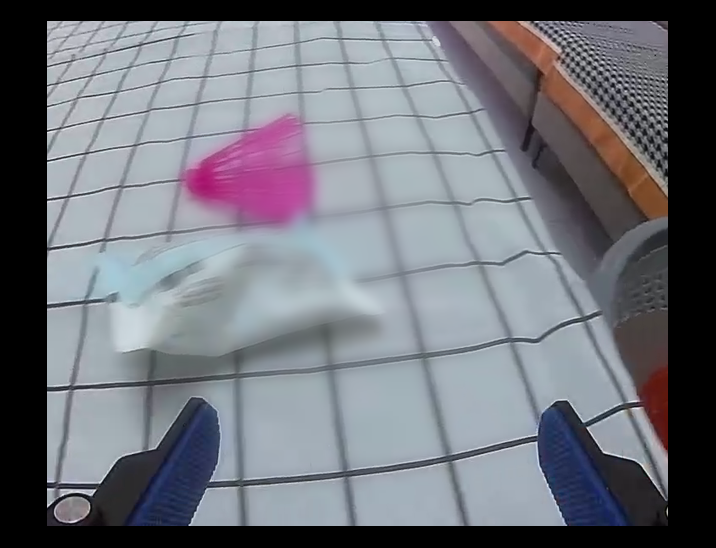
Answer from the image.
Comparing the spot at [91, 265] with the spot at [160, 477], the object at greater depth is the spot at [91, 265].
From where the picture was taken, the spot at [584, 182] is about 47 in away.
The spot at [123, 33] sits 19 in from the camera.
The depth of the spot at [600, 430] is 7 in.
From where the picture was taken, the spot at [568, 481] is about 4 in away.
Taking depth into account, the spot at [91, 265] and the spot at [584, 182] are 47 in apart.
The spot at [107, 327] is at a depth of 9 in.
